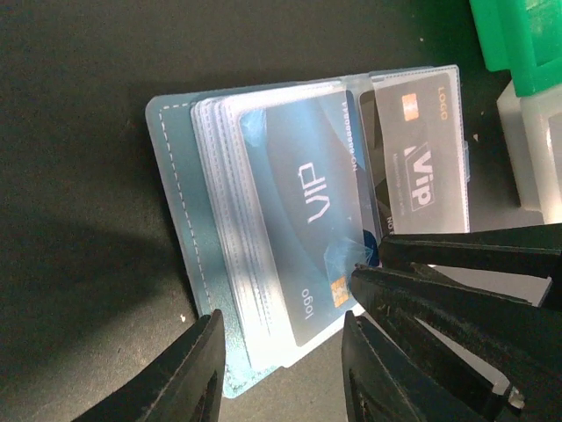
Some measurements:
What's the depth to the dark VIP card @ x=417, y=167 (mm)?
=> 157 mm
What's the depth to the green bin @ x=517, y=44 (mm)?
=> 179 mm
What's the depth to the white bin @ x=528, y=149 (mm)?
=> 229 mm
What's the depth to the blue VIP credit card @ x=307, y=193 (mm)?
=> 122 mm
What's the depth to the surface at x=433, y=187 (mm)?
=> 164 mm
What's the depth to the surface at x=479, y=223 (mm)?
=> 236 mm
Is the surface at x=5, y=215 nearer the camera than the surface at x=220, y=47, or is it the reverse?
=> the surface at x=5, y=215
